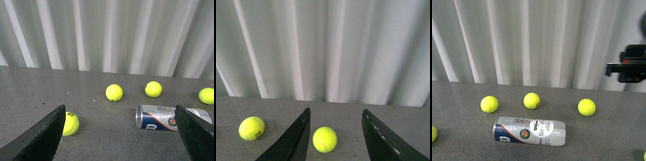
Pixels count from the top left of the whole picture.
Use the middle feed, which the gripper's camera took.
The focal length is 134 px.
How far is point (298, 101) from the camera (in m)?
0.585
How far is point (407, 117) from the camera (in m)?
0.510
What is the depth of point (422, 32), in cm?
42.9
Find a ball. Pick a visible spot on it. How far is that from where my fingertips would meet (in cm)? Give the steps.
Where the fingertips would meet: pixel (333, 112), depth: about 10.0 cm
Ball: pixel (325, 139), depth: about 35.0 cm
Ahead = object depth - fingertip depth = 35.0 - 10.0 = 25.0 cm
Right of the fingertips: about -0.2 cm
Down from the fingertips: about 12.9 cm
Straight-line distance = sqrt(ahead^2 + right^2 + down^2) = sqrt(25.0^2 + (-0.2)^2 + 12.9^2) = 28.1 cm
